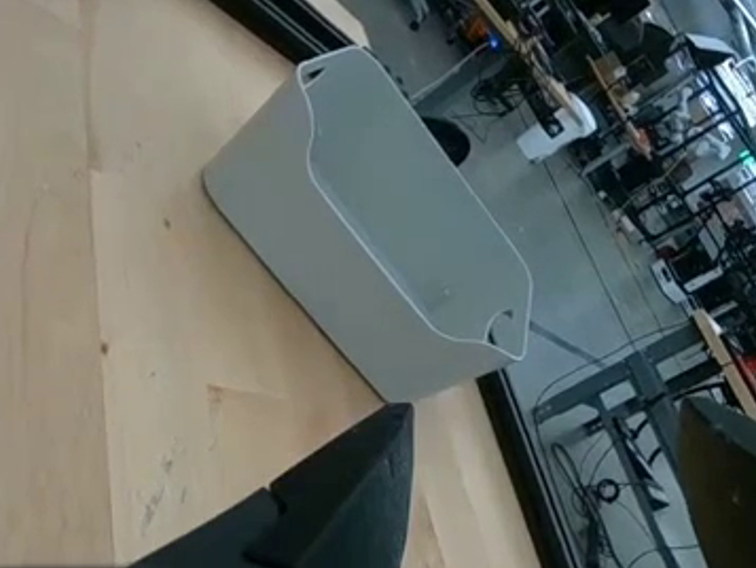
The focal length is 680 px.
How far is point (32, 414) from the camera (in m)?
0.221
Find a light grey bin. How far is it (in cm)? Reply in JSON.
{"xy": [435, 335], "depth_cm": 37.0}
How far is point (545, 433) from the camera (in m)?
2.911
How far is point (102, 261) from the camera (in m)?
0.278
